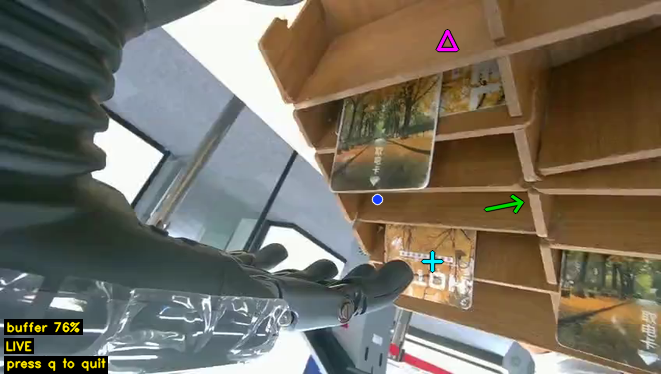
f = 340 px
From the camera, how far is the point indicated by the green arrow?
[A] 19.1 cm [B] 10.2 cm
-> [B] 10.2 cm
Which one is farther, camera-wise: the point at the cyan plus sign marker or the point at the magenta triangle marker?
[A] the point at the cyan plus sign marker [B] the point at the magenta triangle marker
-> [A] the point at the cyan plus sign marker
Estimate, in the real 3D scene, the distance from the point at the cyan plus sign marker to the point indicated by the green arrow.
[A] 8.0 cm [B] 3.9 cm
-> [B] 3.9 cm
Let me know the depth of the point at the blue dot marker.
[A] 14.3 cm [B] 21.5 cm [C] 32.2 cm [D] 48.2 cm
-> [A] 14.3 cm
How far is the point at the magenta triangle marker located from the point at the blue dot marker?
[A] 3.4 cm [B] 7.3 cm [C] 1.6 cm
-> [B] 7.3 cm
